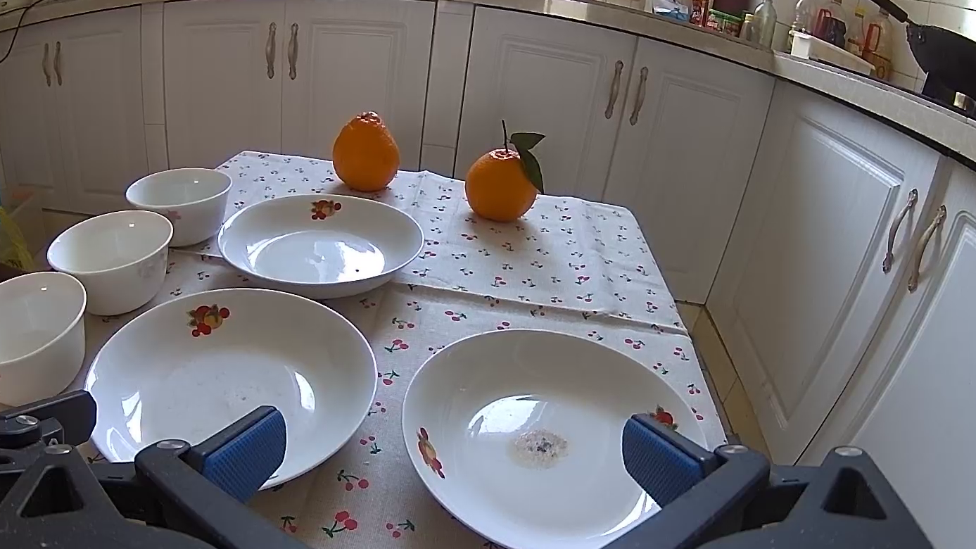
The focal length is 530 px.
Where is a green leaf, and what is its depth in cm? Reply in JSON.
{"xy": [530, 165], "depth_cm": 56.2}
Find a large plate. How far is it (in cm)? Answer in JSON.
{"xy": [198, 362], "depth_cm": 32.6}
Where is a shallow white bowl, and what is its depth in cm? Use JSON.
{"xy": [115, 253], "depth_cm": 39.1}
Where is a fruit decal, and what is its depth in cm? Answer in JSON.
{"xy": [205, 317], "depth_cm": 34.6}
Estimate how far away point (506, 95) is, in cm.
117.6
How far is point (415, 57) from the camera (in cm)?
114.8
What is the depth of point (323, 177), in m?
0.65
